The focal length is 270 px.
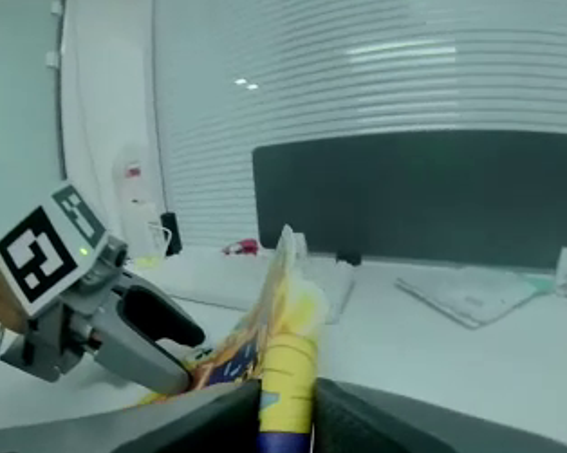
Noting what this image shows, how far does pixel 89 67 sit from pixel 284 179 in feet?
6.342

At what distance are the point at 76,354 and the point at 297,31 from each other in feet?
2.329

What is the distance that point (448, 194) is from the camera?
1.493ft

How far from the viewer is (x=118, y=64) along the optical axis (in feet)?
5.625

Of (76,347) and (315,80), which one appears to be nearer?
(76,347)

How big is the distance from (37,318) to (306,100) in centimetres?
60.1

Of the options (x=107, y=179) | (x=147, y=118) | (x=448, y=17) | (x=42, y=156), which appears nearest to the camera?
(x=448, y=17)

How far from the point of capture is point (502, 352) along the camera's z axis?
222 millimetres

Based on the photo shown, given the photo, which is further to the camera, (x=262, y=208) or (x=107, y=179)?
(x=107, y=179)

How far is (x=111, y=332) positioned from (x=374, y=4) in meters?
0.708

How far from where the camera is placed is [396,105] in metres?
0.503

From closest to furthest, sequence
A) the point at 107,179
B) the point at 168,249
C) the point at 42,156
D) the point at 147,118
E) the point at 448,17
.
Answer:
1. the point at 448,17
2. the point at 168,249
3. the point at 147,118
4. the point at 42,156
5. the point at 107,179

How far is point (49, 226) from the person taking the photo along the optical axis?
155 mm

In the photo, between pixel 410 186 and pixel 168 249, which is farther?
pixel 168 249

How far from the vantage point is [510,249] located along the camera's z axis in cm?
41.5

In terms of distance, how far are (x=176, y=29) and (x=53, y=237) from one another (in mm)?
854

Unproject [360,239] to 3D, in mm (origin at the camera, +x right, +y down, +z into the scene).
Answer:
(159, 25, 552)

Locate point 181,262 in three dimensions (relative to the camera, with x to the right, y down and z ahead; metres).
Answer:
(-0.203, 0.070, 0.519)

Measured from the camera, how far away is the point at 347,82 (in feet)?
1.765

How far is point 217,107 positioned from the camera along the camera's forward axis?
695 millimetres

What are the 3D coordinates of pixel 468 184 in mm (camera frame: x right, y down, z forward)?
(332, -79, 435)

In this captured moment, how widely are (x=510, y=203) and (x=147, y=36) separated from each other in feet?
3.619

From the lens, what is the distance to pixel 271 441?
84 millimetres
